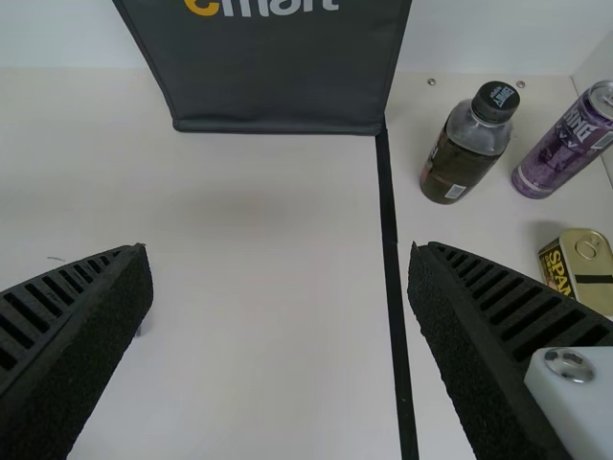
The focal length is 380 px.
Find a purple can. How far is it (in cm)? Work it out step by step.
Location: (570, 144)
Edge pixels: (554, 125), (593, 160)
Apparent span = sqrt((593 - 554)**2 + (160 - 125)**2) = 52 px
Actual span ~ 5.8 cm
Distance = focal length * actual span / apparent span = 380 * 5.8 / 52 = 42.4 cm
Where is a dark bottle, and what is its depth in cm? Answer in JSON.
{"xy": [466, 144], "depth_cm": 39.0}
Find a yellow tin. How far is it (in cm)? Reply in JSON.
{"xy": [579, 268], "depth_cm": 41.3}
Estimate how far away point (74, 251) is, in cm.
46.2
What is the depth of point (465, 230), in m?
0.482
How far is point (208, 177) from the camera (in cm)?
51.0
